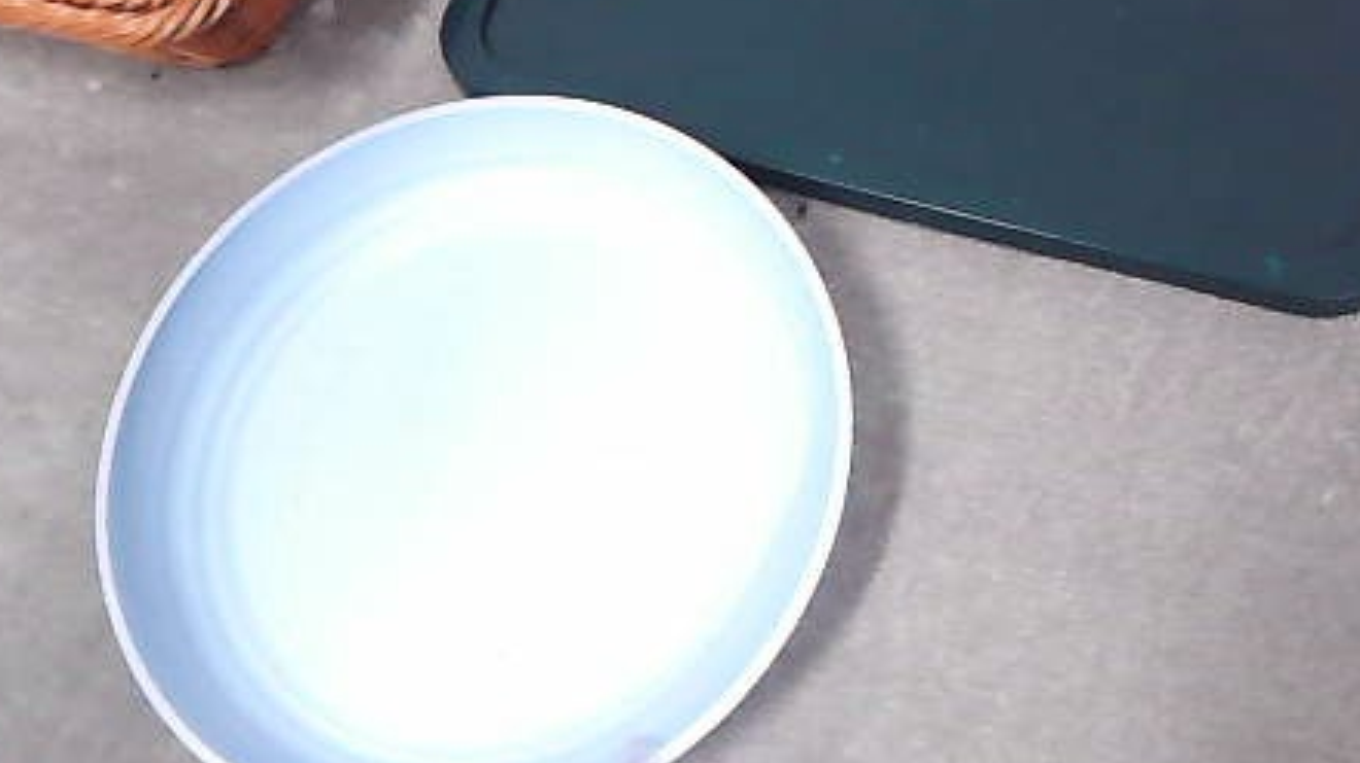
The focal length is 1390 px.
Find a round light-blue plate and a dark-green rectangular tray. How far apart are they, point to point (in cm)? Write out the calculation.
Round light-blue plate: pixel (477, 458), depth: about 37.7 cm
Dark-green rectangular tray: pixel (1012, 20), depth: about 37.0 cm
Difference across the image: about 18.3 cm
Depth difference = 37.7 - 37.0 = 0.7 cm
Total distance = sqrt(difference across the image^2 + depth difference^2) = sqrt(18.3^2 + 0.7^2) = 18.3 cm
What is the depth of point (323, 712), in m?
0.367
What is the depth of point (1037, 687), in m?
0.322
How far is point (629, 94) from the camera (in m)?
0.396
